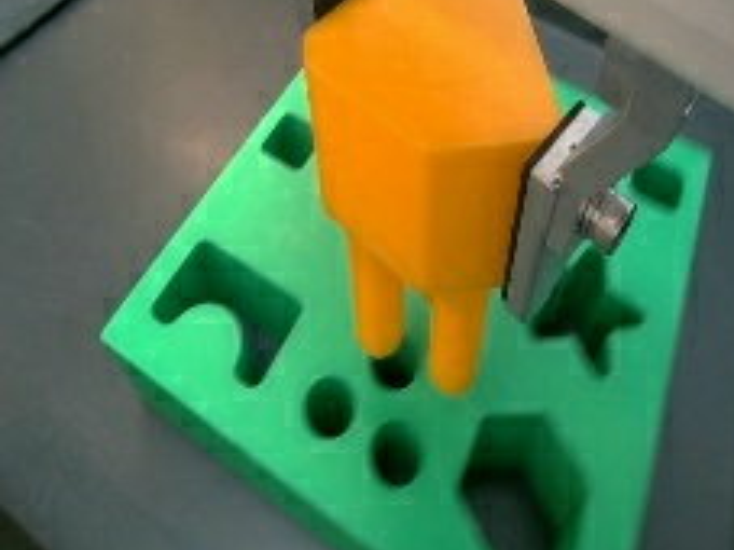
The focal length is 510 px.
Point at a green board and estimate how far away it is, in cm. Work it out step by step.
Pixel: (506, 516)
Endpoints: (108, 329), (658, 433)
Span in the image = √((658 - 108)² + (433 - 329)²) = 560 px
Actual span ≈ 24.2 cm
Depth = focal length × actual span / span in the image = 510 × 24.2 / 560 = 22.0 cm
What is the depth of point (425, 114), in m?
0.114
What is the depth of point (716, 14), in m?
0.062
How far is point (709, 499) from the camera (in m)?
0.251
